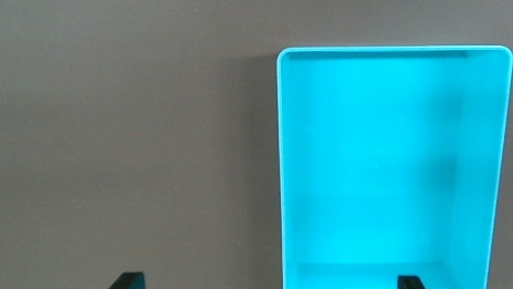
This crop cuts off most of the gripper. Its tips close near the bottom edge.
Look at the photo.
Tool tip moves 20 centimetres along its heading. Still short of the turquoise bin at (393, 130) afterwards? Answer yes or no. Yes
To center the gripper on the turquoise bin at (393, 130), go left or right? From what I can see, right.
